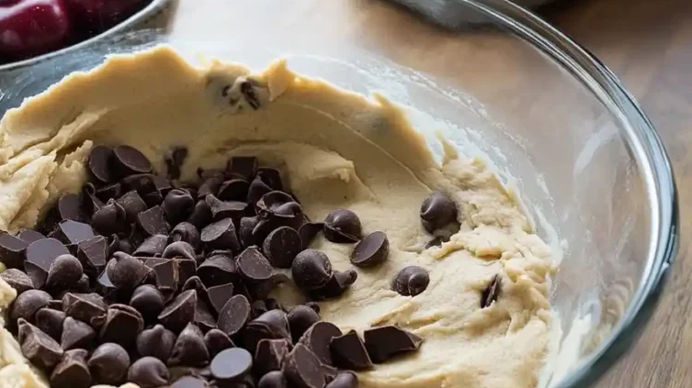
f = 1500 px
<question>How far from the camera would you say the pile of chocolate chips is? (in millimeters) Number only.</question>
<answer>359</answer>
<question>What's the overall length of the chocolate chip @ <390, 341>? (in millimeters) Number only.</question>
<answer>13</answer>
<question>Tell me the distance from the viewpoint to the red cherry @ <26, 25>. (in millimeters) Number only.</question>
<answer>402</answer>
<question>distance from the red cherry @ <26, 25> to the chocolate chip @ <390, 341>? (in millimeters) Number only.</question>
<answer>135</answer>
